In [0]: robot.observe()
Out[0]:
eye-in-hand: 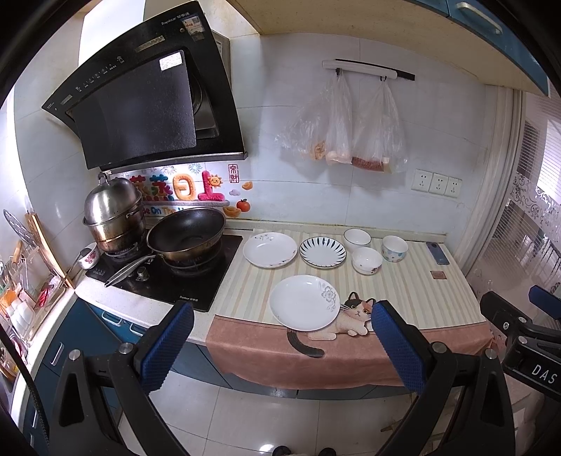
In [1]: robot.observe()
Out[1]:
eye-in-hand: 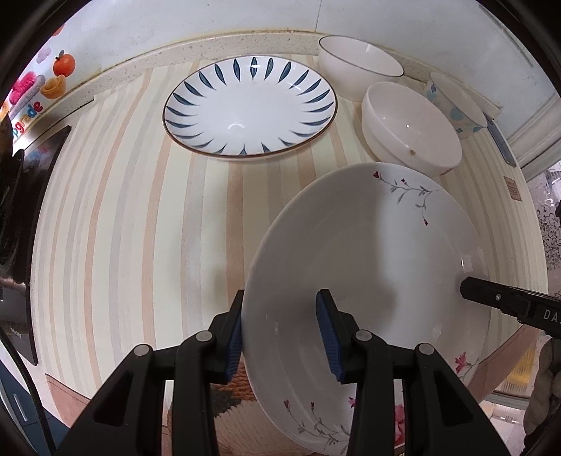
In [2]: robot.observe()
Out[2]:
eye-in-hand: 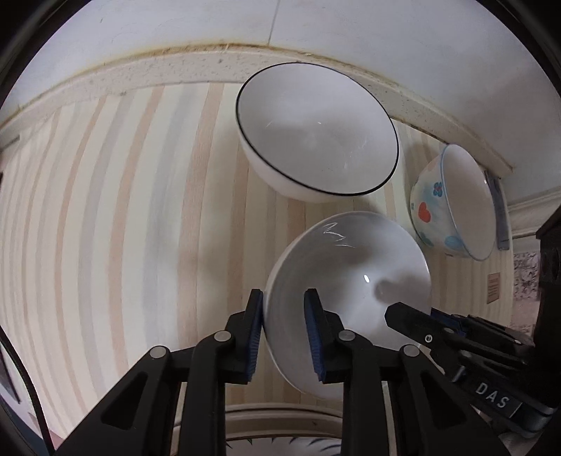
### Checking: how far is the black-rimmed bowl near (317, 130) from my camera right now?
6.8 inches.

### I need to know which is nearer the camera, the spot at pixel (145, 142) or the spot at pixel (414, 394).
The spot at pixel (414, 394).

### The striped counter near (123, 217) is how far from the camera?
5.4 inches.

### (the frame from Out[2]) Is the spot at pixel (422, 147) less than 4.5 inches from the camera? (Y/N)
N.

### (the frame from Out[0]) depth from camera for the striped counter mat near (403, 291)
25.3 inches.

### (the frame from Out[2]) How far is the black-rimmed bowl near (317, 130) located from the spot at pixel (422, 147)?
6.1 inches.

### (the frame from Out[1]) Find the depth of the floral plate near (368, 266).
5.8 inches.

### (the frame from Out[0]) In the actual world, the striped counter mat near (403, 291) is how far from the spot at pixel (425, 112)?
25.8 inches.

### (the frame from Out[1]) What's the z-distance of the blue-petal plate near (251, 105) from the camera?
8.4 inches.

